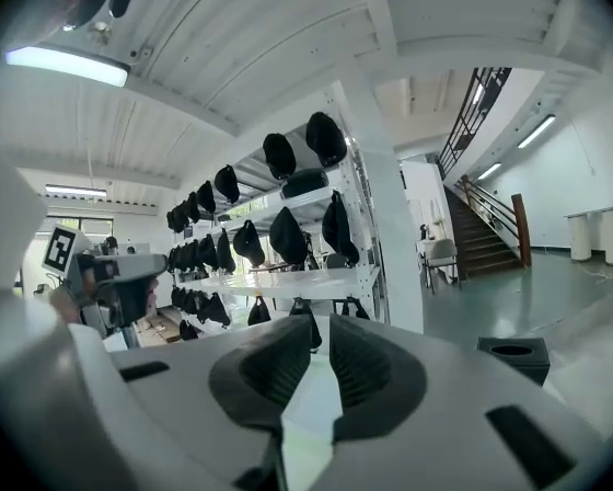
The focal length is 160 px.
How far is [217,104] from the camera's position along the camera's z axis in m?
1.318

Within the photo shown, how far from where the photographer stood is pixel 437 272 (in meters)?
2.864

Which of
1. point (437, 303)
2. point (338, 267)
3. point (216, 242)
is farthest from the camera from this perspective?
point (437, 303)

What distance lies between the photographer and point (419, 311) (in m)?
0.849

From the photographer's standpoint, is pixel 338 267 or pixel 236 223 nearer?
pixel 236 223

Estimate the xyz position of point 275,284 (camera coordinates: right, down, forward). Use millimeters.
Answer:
(-180, 224, 935)

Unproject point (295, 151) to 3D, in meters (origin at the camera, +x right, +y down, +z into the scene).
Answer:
(-0.079, -0.580, 0.932)

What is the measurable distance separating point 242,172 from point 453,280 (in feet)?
10.451

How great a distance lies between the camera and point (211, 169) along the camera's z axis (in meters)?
2.121

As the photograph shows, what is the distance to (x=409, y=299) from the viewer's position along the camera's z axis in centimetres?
88.2

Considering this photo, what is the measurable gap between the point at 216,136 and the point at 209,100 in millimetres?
634

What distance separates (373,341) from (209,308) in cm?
124.8

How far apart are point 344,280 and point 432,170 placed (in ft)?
9.024

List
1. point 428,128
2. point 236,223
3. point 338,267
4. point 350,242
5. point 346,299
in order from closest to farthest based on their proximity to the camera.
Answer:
1. point 350,242
2. point 346,299
3. point 236,223
4. point 338,267
5. point 428,128

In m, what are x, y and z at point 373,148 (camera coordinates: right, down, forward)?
(0.440, -0.642, 0.930)

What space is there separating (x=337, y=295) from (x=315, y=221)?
0.791 m

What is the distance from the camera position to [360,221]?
0.589 meters

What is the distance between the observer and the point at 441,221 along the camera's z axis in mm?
2138

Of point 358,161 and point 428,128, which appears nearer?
point 358,161

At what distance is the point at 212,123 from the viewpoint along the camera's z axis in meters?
1.410

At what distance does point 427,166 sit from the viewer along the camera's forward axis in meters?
2.298

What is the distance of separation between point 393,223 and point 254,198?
1.381m

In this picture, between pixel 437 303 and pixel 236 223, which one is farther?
pixel 437 303
